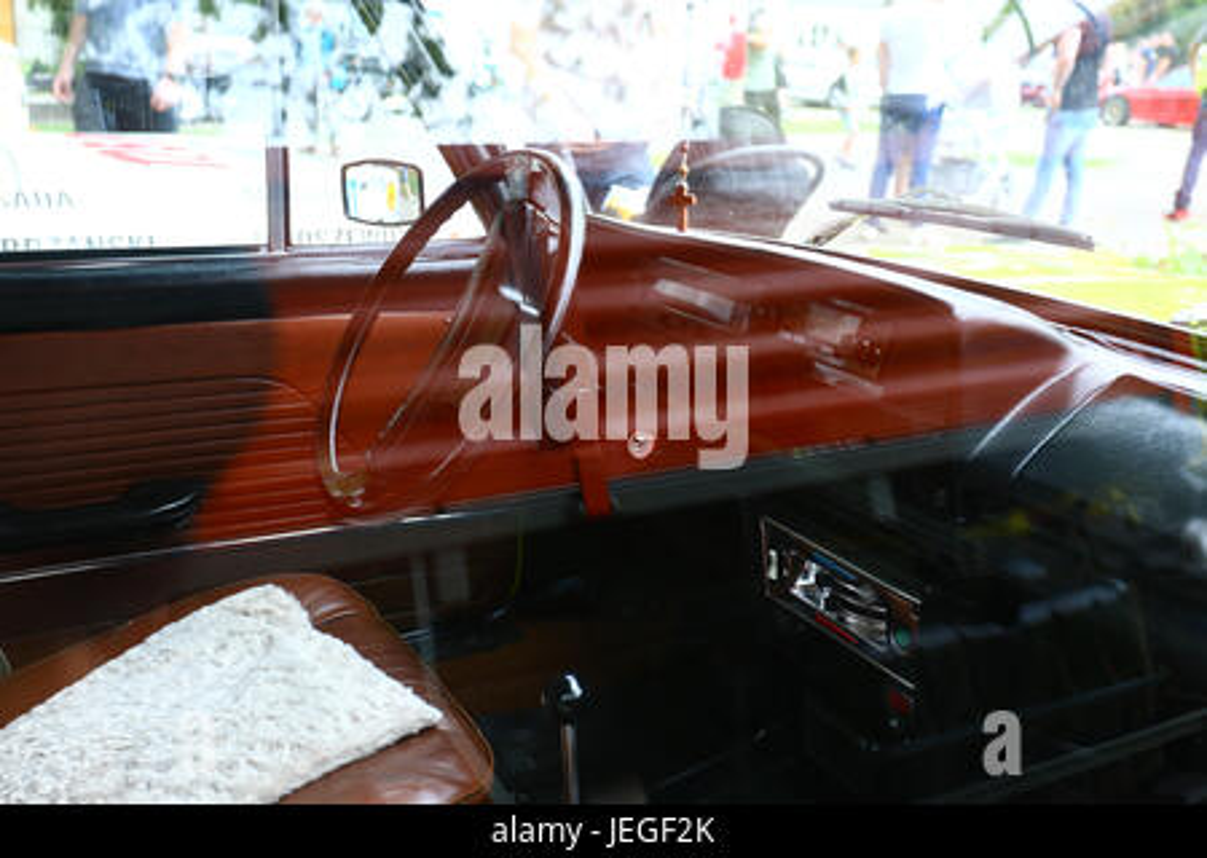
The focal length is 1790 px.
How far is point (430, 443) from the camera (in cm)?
165.4
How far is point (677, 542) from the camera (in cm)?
178.5
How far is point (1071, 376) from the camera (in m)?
1.42
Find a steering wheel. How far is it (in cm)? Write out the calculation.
Pixel: (478, 320)
Opposite edges: (347, 510), (559, 159)
Size in the image = sqrt((559 - 347)**2 + (510 - 159)**2) = 410 px
Physical size ~ 36.8 cm
Depth = focal length * physical size / size in the image = 1790 * 36.8 / 410 = 160.7 cm
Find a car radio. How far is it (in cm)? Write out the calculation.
Pixel: (840, 599)
Opposite edges: (763, 540), (910, 652)
Size in the image = sqrt((910 - 763)**2 + (652 - 540)**2) = 185 px
Physical size ~ 16.3 cm
Depth = focal length * physical size / size in the image = 1790 * 16.3 / 185 = 157.7 cm
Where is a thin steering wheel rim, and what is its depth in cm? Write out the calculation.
Pixel: (395, 272)
Opposite edges: (325, 486), (556, 156)
Size in the image = sqrt((556 - 325)**2 + (486 - 156)**2) = 403 px
Physical size ~ 36.8 cm
Depth = focal length * physical size / size in the image = 1790 * 36.8 / 403 = 163.5 cm
